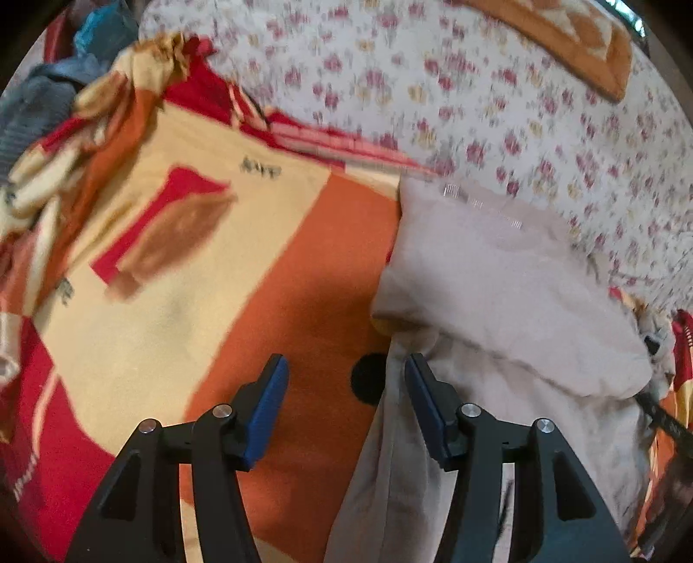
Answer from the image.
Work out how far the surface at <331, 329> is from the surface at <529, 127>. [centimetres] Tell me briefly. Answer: As the crow flies, the surface at <331, 329> to the surface at <529, 127> is 36.6 cm.
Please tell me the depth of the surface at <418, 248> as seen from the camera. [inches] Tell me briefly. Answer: Along the camera's viewing axis, the surface at <418, 248> is 7.0 in out.
